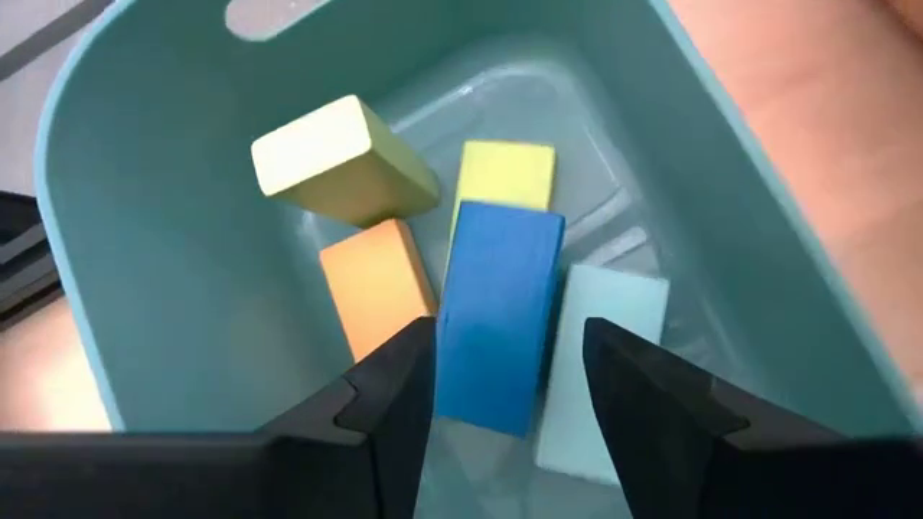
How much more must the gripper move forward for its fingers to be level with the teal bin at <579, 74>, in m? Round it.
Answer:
0.07 meters
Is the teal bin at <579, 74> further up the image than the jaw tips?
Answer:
yes
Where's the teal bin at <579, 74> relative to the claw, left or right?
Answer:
right
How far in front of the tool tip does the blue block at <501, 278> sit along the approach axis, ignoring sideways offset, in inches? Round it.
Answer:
1 inch
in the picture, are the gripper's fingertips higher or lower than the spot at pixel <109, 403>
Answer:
higher
